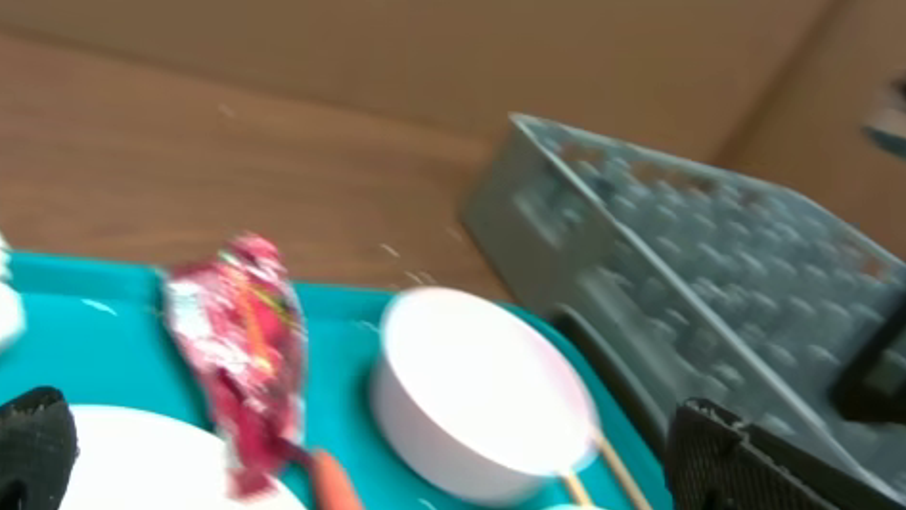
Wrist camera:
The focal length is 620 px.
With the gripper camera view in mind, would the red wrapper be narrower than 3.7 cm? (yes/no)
no
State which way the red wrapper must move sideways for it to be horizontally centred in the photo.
right
